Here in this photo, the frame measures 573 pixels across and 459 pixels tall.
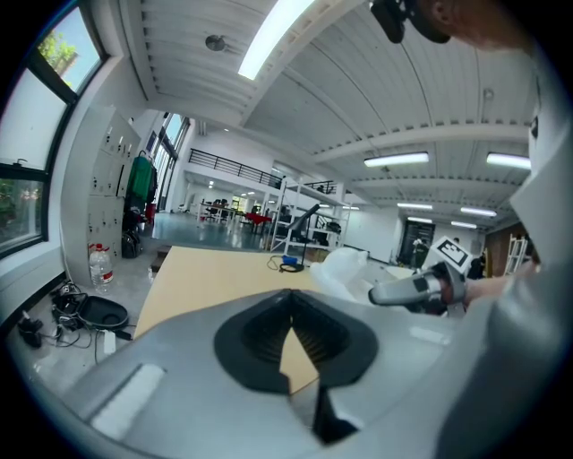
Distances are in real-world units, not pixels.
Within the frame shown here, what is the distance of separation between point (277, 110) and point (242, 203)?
17.335ft

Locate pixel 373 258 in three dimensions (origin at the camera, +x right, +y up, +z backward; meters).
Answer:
(3.746, -1.488, -5.222)

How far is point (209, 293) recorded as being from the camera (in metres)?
0.459

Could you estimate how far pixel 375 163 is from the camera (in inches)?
80.75

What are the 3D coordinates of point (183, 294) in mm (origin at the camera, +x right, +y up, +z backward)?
(-392, -264, -401)

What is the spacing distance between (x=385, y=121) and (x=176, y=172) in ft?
22.798

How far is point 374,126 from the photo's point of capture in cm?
159.4

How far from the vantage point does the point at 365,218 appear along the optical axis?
5602mm

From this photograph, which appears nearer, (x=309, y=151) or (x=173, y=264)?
(x=173, y=264)

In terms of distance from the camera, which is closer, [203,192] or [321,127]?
[321,127]

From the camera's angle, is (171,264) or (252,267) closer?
(171,264)

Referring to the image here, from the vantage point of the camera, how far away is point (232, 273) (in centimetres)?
67.1

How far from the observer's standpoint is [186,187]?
5.527 metres

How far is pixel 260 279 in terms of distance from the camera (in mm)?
695

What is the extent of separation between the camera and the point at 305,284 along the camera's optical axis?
2.422 feet

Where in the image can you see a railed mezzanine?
(230, 167)

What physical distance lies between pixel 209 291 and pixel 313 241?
2978 millimetres

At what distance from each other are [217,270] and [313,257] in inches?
104.56
